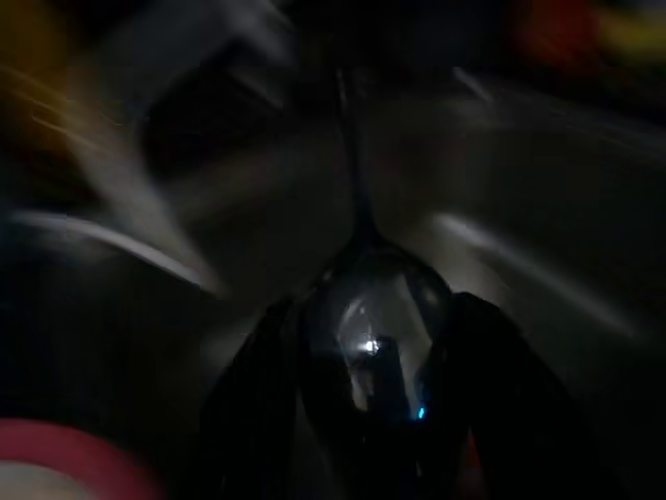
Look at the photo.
Looking through the camera, pixel x=586, y=293 is about 0.513m away.
Looking through the camera, pixel x=35, y=460 is about 0.180m away.
The depth of pixel x=378, y=292 is 0.098m.
Seen from the camera, pixel x=329, y=329 lies at a depth of 0.094m.
Pixel x=396, y=394 has a depth from the camera of 0.088m.
Pixel x=378, y=292 and pixel x=396, y=394 sit about 0.023m from each other.
The camera sees pixel x=362, y=316 at a depth of 0.095m.
